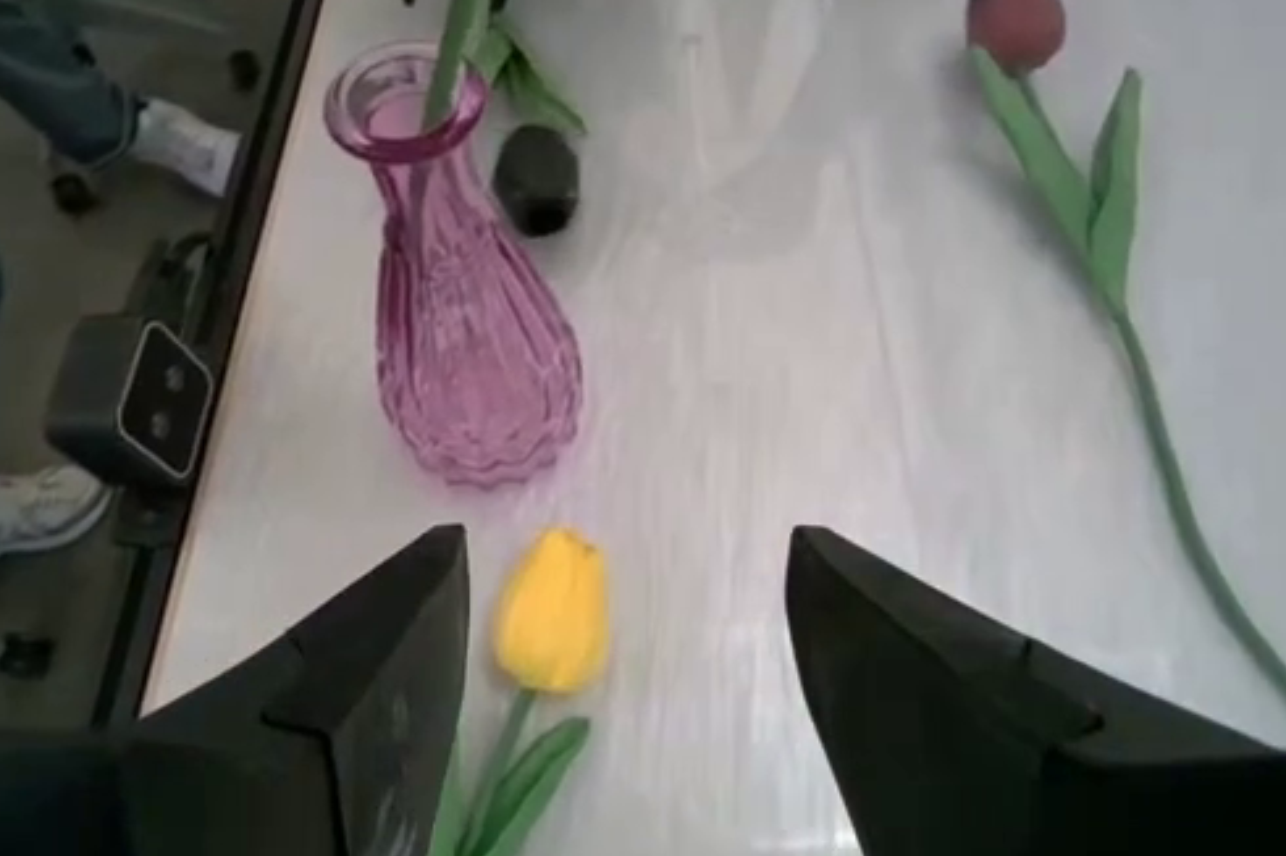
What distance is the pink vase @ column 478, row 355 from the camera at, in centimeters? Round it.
25cm
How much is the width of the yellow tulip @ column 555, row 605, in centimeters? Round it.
3cm
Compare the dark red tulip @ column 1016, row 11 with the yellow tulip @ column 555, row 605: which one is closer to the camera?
The yellow tulip
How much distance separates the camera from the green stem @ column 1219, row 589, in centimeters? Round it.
26cm
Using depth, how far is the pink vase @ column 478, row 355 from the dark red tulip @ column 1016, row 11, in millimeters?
284mm
